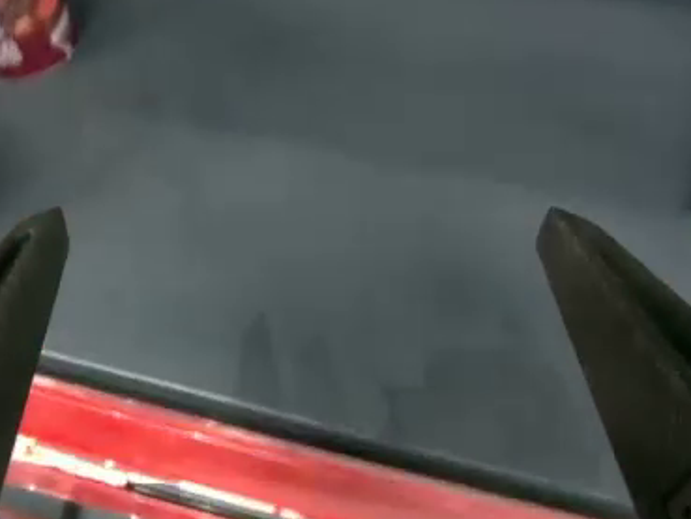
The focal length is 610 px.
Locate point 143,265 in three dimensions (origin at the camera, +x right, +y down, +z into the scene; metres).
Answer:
(-0.090, 0.003, 0.265)

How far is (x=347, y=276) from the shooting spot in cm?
27.2

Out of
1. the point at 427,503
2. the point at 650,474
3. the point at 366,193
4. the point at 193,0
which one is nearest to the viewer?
the point at 650,474

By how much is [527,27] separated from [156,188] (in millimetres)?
230

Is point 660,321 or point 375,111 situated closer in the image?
point 660,321

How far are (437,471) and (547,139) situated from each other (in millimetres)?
176

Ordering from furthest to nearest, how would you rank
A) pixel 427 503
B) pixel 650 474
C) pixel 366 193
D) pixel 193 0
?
pixel 193 0 > pixel 366 193 > pixel 427 503 > pixel 650 474

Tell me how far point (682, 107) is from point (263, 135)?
21.6 centimetres

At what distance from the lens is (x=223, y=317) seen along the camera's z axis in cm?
25.6

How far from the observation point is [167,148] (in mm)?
299

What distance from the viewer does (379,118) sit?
0.321m

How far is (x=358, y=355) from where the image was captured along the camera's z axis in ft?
0.834

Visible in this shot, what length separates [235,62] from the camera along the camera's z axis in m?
0.333

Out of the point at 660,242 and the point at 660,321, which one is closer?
the point at 660,321

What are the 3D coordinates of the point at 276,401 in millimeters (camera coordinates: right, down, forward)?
(-28, 56, 240)

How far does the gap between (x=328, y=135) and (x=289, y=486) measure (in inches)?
6.63

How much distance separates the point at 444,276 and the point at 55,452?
18.2 centimetres

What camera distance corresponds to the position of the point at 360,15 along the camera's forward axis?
1.184 ft

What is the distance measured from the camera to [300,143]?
30.9cm

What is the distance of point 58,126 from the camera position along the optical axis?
0.984 feet

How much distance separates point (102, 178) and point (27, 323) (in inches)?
8.11

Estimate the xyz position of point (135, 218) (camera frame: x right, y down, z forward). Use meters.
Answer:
(-0.098, -0.019, 0.277)
